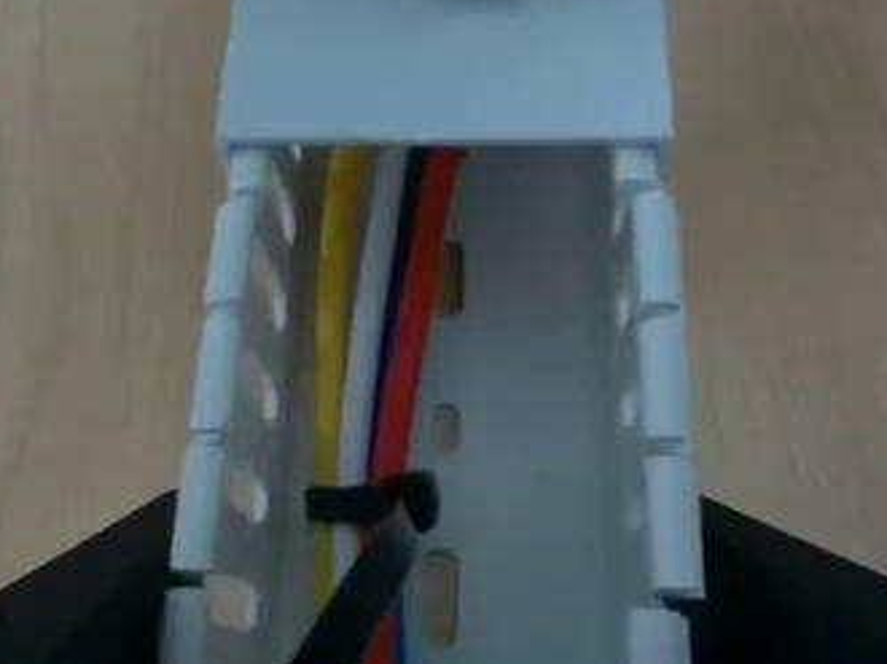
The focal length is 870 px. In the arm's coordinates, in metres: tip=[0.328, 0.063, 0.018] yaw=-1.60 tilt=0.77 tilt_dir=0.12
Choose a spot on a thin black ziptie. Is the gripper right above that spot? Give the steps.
Thin black ziptie: pixel (377, 509)
Where the gripper would land: (451, 552)
Error right in the image ≈ -0.008 m
Error up in the image ≈ 0.003 m
Image right, in the arm's axes = (cos(yaw), sin(yaw)) = (cos(-1.60), sin(-1.60)) = (-0.029, -1.000)
Image up, in the arm's axes = (-sin(yaw), cos(yaw)) = (1.000, -0.029)
Move = error right × image right + error up × image up = -0.008 × (-0.029, -1.000) + 0.003 × (1.000, -0.029) = (0.003, 0.008) m
New position = tip + move = (0.328, 0.063) + (0.003, 0.008) = (0.331, 0.071) m
Length of the move = √(0.003² + 0.008²) = 0.009 m
Lined up (within 0.02 m)? 0.009 < 0.02, so yes
